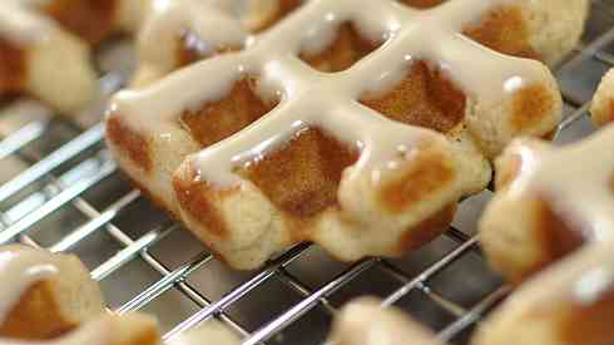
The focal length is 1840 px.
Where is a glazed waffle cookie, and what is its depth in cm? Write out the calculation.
Pixel: (343, 98)
Edge pixels: (125, 169), (584, 15)
Apparent span = √((584 - 125)² + (169 - 15)²) = 484 px
Real span ≈ 7.0 cm
Depth = focal length × real span / apparent span = 1840 × 7.0 / 484 = 26.6 cm
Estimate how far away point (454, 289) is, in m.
0.258
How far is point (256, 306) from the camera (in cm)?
27.0
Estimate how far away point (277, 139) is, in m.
0.258
